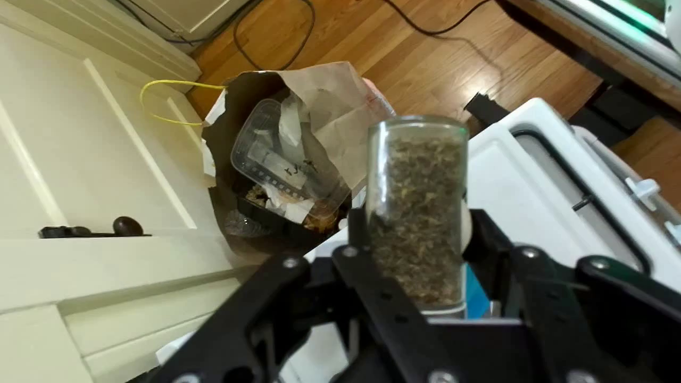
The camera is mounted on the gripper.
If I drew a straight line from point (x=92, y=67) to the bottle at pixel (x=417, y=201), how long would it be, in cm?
About 137.4 centimetres apart.

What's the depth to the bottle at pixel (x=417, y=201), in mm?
I'd estimate 152 millimetres.

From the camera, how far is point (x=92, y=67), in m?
Maybe 1.200 metres.

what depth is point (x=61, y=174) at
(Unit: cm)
Point (x=61, y=174) sits about 79.0 centimetres away.

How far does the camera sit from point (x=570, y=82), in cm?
It's about 121.1 centimetres away.

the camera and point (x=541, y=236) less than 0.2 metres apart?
no

